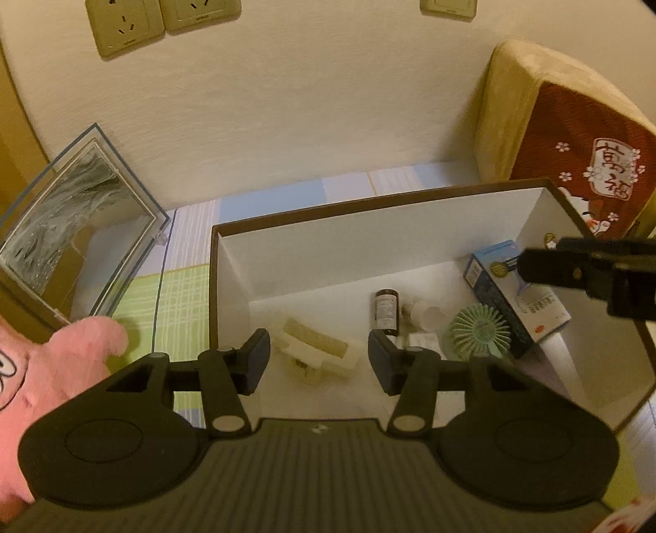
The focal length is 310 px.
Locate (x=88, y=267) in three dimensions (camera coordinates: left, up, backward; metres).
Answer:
(0.271, -0.002, -0.273)

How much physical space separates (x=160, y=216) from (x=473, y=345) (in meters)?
0.40

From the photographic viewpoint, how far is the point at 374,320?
0.30 m

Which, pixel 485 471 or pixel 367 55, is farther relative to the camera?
pixel 367 55

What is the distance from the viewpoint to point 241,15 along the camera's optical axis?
237 mm

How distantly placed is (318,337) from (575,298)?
0.28m

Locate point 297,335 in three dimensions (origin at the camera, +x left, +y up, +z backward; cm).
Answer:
(2.7, -6.1, -26.8)

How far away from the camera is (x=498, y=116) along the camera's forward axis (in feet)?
1.05

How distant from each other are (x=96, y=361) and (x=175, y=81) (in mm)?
303

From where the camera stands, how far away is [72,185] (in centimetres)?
24.4

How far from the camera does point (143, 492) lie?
36 mm

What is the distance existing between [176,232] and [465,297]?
37.2cm

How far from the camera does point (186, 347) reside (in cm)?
28.6

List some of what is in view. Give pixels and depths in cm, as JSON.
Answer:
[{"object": "white cup", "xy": [429, 315], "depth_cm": 26.9}]

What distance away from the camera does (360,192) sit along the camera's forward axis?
420 mm

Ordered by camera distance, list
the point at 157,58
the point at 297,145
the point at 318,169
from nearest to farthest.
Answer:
the point at 157,58 → the point at 297,145 → the point at 318,169

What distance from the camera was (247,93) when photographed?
12.39 inches
